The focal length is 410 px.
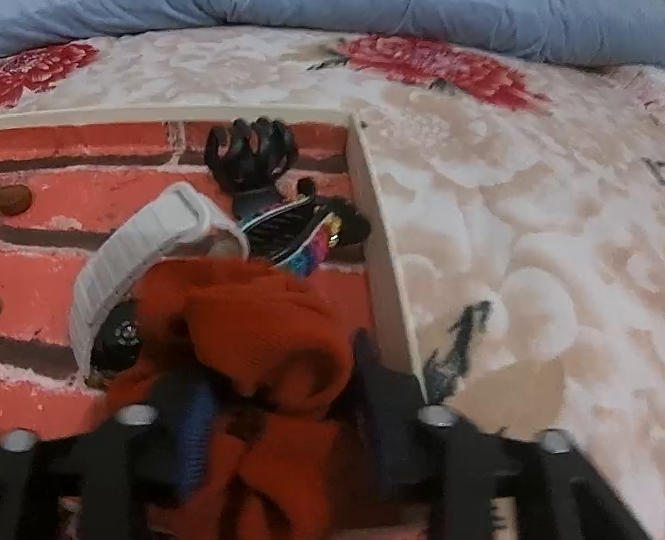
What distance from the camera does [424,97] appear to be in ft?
1.09

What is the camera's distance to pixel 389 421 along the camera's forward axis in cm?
8.5

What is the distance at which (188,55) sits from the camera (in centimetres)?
41.2

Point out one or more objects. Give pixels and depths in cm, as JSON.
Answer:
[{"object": "rust-orange fabric scrunchie", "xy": [257, 347], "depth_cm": 9.4}]

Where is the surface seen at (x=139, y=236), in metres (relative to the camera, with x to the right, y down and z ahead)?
(-0.061, -0.010, 0.119)

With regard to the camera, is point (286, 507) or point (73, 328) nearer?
point (286, 507)

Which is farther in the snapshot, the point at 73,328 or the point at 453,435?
the point at 73,328

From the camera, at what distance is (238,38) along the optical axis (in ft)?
1.55

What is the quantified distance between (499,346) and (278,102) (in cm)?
25.6

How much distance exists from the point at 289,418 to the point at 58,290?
13.5cm

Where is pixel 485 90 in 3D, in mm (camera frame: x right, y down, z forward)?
(173, -190, 393)

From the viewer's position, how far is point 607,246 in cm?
21.9

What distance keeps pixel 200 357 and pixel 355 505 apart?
5.4 cm

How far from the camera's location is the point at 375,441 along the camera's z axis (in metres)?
0.08

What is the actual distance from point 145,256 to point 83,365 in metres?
0.05

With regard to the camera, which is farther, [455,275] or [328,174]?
[328,174]

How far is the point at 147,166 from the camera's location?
23.8 cm

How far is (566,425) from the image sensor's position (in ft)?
0.47
